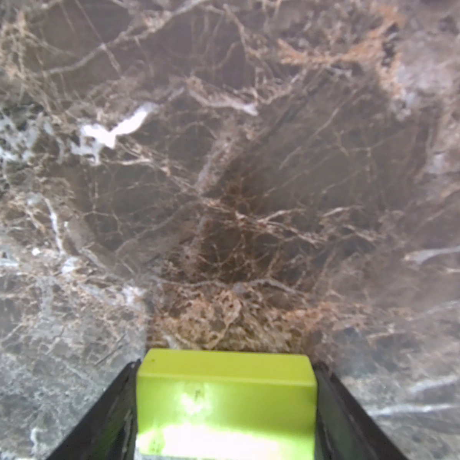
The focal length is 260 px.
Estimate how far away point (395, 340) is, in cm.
9.5
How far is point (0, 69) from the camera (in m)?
0.089
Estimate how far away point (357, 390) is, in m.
0.099
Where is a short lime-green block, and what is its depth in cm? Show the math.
Position in the image: (223, 404)
Endpoints: (136, 401), (316, 409)
Size in pixels = √((316 - 136)² + (409 - 401)²) = 180 px
True size ≈ 5.7 cm
Depth = focal length · true size / size in pixels = 260 · 5.7 / 180 = 8.2 cm
